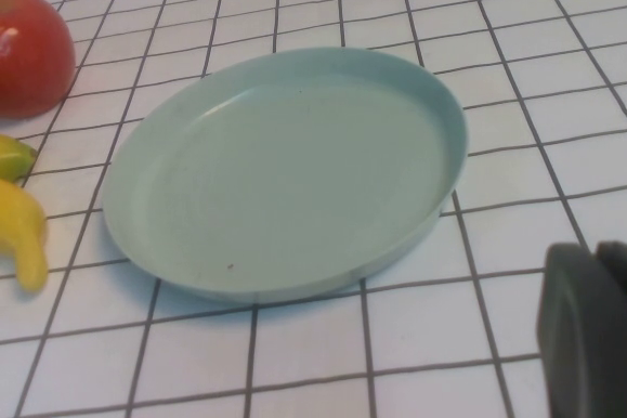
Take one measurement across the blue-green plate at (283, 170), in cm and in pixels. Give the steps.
Real size ≈ 19.7 cm
Edge pixels: (105, 219), (467, 133)
Size in the image = √((467 - 105)² + (219 - 133)²) = 372 px
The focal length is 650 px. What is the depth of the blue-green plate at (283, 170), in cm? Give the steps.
Distance from the camera = focal length · real size / size in the image = 650 · 19.7 / 372 = 34.4 cm
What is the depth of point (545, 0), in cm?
48.1
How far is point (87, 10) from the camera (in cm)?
58.4
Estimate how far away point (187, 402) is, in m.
0.280
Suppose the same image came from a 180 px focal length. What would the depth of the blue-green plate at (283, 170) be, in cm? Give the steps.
Distance from the camera = focal length · real size / size in the image = 180 · 19.7 / 372 = 9.5 cm
